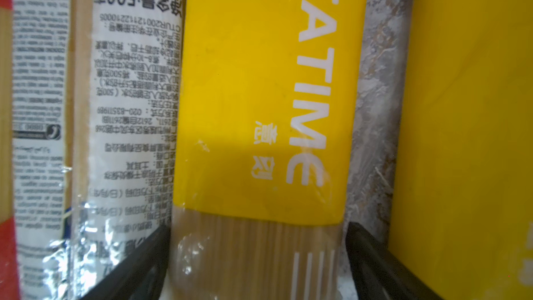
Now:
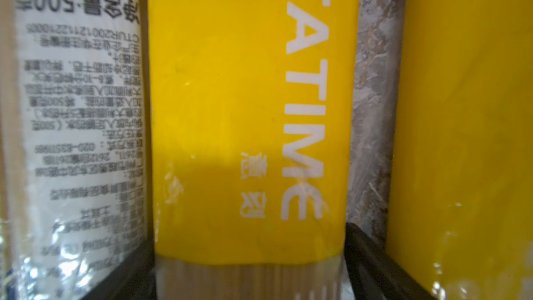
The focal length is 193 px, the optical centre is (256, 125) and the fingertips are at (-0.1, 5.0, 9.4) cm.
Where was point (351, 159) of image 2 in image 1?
[357, 142]
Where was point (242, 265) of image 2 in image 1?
[249, 219]
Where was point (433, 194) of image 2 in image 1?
[433, 175]
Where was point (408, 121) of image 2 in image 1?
[411, 107]
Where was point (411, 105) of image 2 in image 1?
[414, 92]
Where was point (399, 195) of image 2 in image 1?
[403, 179]
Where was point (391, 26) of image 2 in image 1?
[400, 23]
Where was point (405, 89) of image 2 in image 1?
[410, 79]
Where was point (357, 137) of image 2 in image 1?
[365, 123]
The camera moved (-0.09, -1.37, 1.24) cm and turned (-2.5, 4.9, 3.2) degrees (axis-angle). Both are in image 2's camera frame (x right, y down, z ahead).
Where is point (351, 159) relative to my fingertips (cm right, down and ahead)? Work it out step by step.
Match in image 1: (357, 142)
Lens distortion: small
Corrected for the turn = (357, 142) rotated by (2.5, -4.9, -3.2) degrees = (337, 128)
Shift in y = 128 - 159 = -31 px
Pixels from centre = 128 - 125 = 3 px
Depth = (focal length * move down - pixels from centre * move ahead) / shift = (193 * (-1.37) - 3 * 1.24) / (-31) = (-264.41 - 3.72) / (-31) = -268.13 / (-31) = 8.6 cm
Right of the camera = (x - centre x) * depth / focal length = (351 - 256) * 8.6 / 193 = 4.2 cm
Down from the camera = (y - centre y) * depth / focal length = (159 - 125) * 8.6 / 193 = 1.5 cm
From the fingertips = (right, down, depth) - fingertips = (4.2, 1.5, 8.6) - (-0.1, 5.0, 9.4) = (4.3, -3.5, -0.8) cm
Between the fingers? no
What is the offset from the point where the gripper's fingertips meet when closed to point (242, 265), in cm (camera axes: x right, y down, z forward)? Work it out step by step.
Match in image 1: (249, 219)
Lens distortion: small
Corrected for the turn = (249, 219) rotated by (2.5, -4.9, -3.2) degrees = (238, 210)
Shift in y = 210 - 265 = -55 px
Pixels from centre = 210 - 125 = 85 px
Depth = (focal length * move down - pixels from centre * move ahead) / shift = (193 * (-1.37) - 85 * 1.24) / (-55) = (-264.41 - 105.4) / (-55) = -369.81 / (-55) = 6.7 cm
Right of the camera ≈ -0.5 cm
Down from the camera ≈ 4.6 cm
From the fingertips = (right, down, depth) - fingertips = (-0.5, 4.6, 6.7) - (-0.1, 5.0, 9.4) = (-0.4, -0.4, -2.7) cm
Between the fingers? maybe
